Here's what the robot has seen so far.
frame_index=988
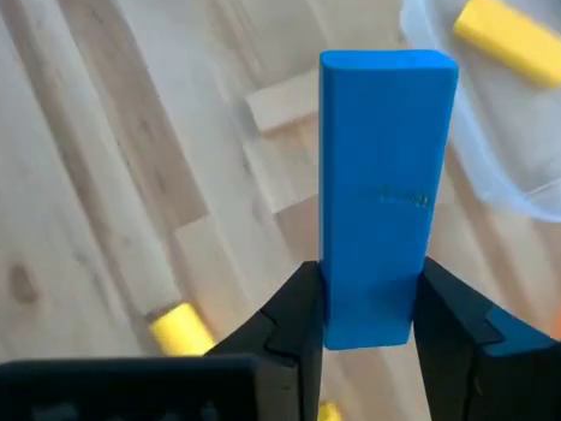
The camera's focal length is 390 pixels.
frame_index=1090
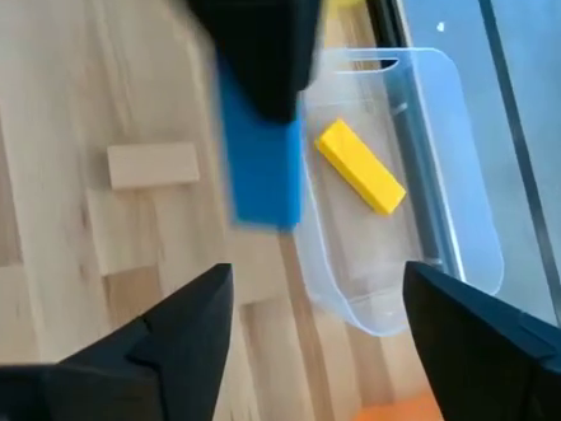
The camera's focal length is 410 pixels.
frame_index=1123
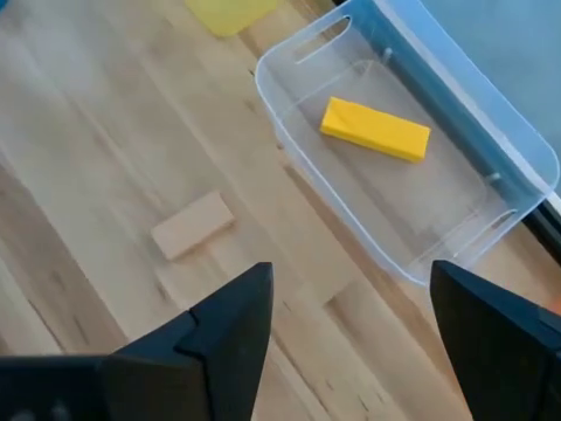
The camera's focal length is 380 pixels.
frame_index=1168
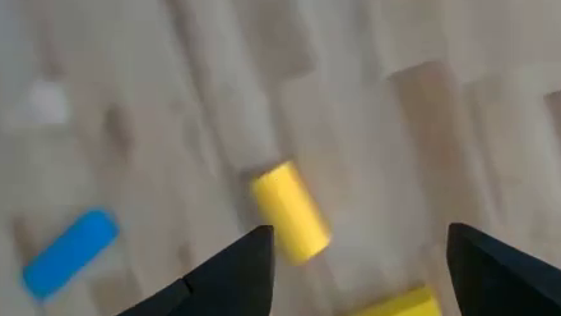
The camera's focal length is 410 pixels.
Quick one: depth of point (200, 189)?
30.5 cm.

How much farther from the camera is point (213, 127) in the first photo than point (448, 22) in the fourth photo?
4.4 cm.

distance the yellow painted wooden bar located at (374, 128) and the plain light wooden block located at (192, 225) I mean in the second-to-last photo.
17.0 cm.

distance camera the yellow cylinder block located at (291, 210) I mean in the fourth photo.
27.0 cm.

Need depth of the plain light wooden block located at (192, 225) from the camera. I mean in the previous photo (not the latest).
31.0 cm.

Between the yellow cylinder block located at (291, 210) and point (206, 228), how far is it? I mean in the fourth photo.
7.4 cm.

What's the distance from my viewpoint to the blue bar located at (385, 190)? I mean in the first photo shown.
7.9 cm.

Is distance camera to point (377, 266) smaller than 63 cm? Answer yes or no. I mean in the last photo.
Yes.

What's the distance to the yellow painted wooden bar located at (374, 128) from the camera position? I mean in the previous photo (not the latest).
31.4 cm.

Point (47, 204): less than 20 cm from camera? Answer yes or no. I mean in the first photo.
No.

